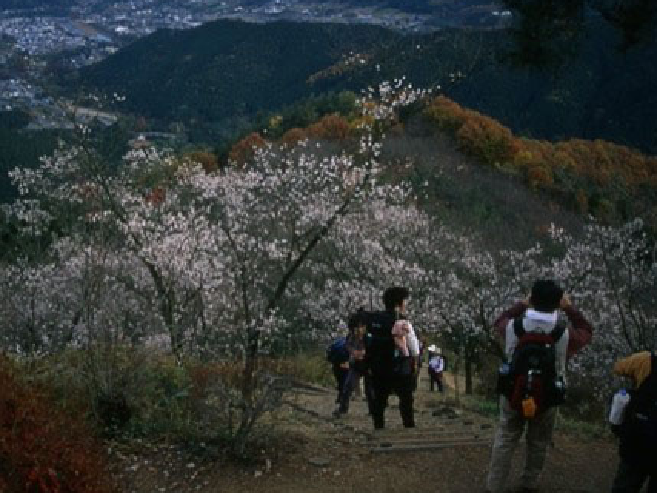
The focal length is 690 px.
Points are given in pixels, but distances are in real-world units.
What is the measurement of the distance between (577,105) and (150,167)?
57095mm

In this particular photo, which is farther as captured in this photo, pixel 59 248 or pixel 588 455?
pixel 59 248

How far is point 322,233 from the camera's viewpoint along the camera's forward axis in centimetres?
1086

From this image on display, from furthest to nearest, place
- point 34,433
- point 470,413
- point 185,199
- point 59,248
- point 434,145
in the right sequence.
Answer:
1. point 434,145
2. point 185,199
3. point 59,248
4. point 470,413
5. point 34,433

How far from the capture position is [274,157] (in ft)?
87.4

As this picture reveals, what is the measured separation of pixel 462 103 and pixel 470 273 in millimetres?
47599

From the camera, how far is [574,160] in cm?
4092

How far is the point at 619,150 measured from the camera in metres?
46.7

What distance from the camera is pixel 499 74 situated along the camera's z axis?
63.7 meters

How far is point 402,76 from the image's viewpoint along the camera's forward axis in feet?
44.0

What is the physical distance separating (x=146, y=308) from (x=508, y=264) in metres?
12.0

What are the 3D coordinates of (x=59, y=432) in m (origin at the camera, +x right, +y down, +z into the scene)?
(-1.32, 0.91, 3.27)

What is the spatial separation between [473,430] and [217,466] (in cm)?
291

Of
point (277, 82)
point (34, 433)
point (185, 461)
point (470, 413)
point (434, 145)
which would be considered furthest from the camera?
point (277, 82)

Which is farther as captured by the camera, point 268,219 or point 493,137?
point 493,137

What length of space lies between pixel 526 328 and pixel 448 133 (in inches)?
1690

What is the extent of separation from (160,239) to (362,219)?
28.8 ft

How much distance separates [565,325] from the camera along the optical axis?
4.74 m

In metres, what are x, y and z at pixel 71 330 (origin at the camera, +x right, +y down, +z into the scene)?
(-4.03, 1.31, 10.50)

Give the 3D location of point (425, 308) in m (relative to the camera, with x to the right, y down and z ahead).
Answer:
(2.55, 1.67, 18.93)

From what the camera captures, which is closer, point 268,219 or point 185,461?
point 185,461

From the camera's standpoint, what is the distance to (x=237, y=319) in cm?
1588

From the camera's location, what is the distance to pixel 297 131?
43316mm
